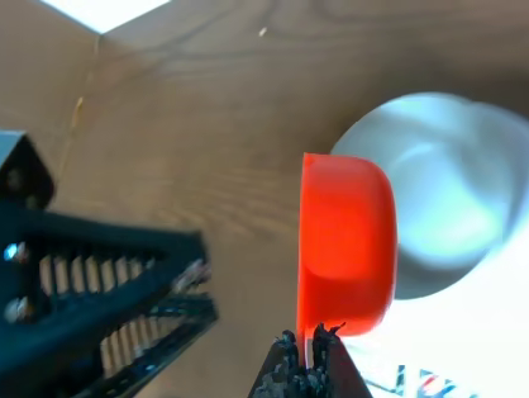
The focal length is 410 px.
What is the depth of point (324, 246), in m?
0.104
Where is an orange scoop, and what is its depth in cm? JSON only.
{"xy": [346, 279], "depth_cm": 10.3}
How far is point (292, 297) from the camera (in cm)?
37.2
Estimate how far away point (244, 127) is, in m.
0.466
